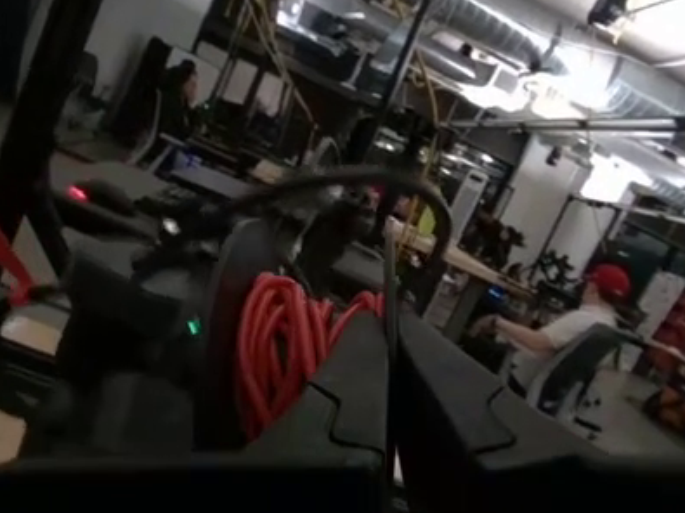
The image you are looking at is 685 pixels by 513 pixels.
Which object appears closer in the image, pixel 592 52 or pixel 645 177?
pixel 592 52

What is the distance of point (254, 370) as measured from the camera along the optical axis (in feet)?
0.40

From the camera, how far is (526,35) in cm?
451.7

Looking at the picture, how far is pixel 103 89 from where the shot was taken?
5281 mm

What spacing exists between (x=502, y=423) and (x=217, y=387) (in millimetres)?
72

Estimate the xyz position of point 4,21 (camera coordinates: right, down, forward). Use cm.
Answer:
(-333.2, -231.3, 540.1)

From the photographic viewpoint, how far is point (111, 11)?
5289mm

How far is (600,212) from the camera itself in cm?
540.5

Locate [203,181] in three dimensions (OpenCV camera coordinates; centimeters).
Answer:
(-30.3, -16.5, 122.3)

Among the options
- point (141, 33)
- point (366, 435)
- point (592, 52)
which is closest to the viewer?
point (366, 435)

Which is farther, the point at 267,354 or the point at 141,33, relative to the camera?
the point at 141,33

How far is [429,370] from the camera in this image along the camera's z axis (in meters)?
0.08

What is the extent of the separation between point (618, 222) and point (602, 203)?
0.753ft

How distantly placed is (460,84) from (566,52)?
3.747 feet

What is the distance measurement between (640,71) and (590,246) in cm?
165.6

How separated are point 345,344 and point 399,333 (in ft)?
0.03

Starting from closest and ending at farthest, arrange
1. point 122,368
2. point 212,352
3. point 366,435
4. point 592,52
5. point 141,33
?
point 366,435
point 212,352
point 122,368
point 592,52
point 141,33

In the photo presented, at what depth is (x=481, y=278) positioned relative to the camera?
9.659 ft

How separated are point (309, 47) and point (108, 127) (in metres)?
2.03

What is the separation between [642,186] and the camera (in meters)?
5.39

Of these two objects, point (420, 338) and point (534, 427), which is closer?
point (534, 427)

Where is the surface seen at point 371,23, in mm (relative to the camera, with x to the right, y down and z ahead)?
(267, -2125, 5082)

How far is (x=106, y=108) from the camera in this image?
5247 millimetres
